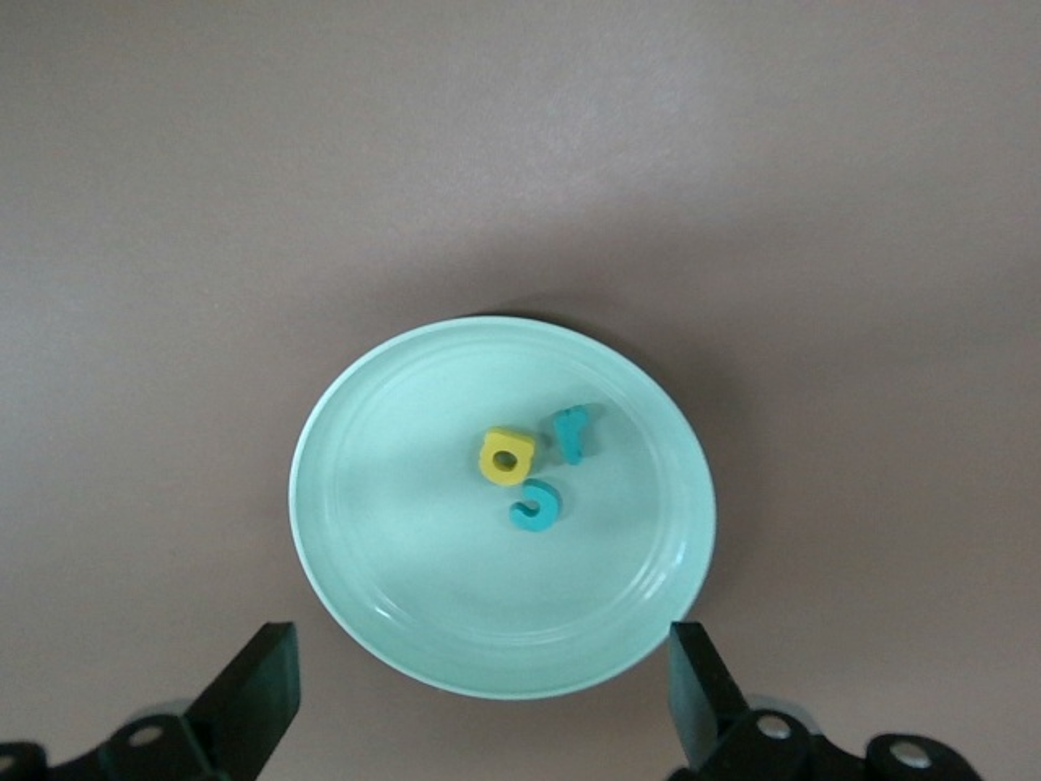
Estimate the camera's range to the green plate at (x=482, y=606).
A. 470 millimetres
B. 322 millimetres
B. 322 millimetres
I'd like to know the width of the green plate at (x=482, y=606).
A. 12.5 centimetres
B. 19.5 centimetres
B. 19.5 centimetres
